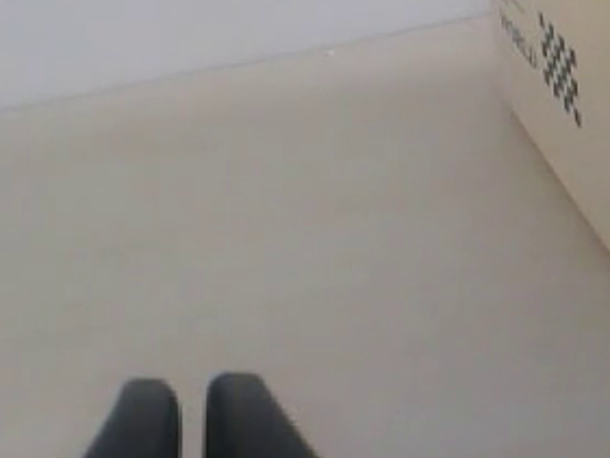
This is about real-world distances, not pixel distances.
[request] Please estimate how far the spot at (70, 213) lies from the spot at (537, 283).
[reply] about 24.9cm
[request] What distance separates the spot at (504, 276) from the spot at (469, 448)?
[reply] about 10.0cm
[request] What's the distance to the spot at (504, 276) from the camera position?
[reply] about 46.5cm
[request] Say how much deeper the spot at (498, 9) sits than the spot at (537, 283).
[reply] about 7.0cm
